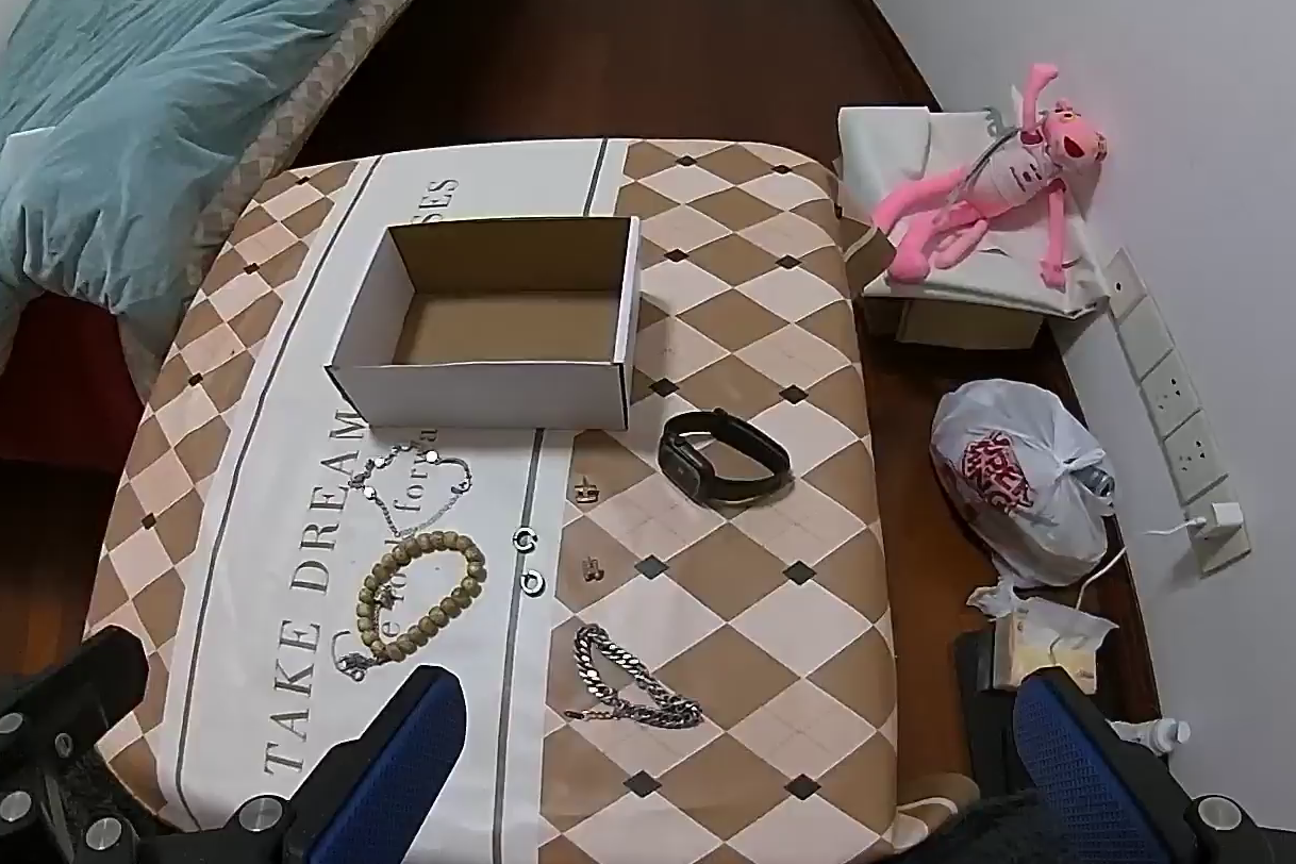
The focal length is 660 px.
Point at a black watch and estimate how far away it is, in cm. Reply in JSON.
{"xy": [682, 464], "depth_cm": 36.5}
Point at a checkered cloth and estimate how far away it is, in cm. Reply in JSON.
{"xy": [765, 603], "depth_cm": 36.4}
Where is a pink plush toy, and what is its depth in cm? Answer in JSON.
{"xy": [948, 210], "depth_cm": 87.6}
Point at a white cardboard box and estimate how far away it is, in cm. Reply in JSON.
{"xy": [493, 319], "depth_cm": 43.0}
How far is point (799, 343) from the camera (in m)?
0.445
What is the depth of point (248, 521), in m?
0.349
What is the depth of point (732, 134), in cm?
125.2
